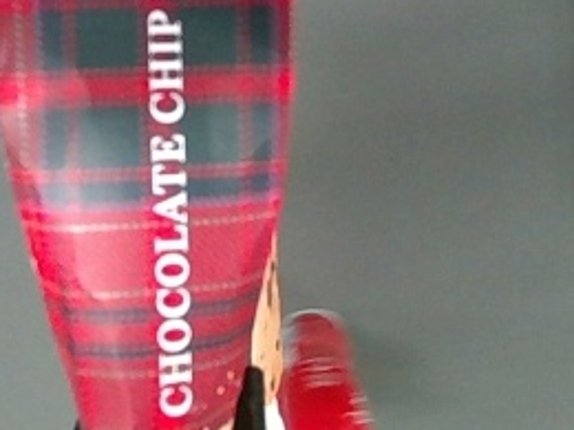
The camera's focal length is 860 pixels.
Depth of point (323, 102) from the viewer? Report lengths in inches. 22.5 in
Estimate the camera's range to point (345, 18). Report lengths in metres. 0.549 m
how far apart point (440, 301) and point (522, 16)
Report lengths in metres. 0.215 m
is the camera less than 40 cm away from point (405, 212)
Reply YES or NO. NO
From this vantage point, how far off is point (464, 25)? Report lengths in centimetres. 56.2 cm
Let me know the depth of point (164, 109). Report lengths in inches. 3.9 in
